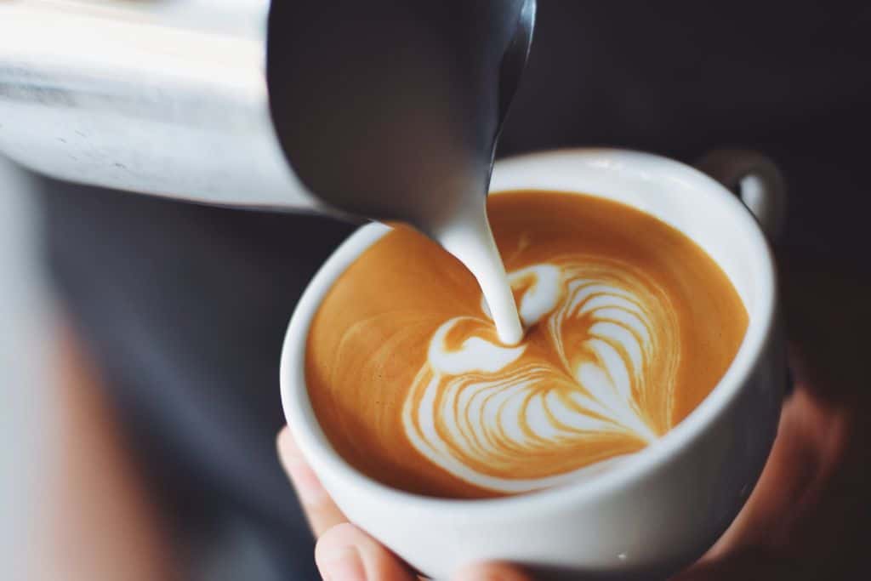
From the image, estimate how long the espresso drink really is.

9.0 cm

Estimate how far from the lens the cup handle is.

30.4 cm

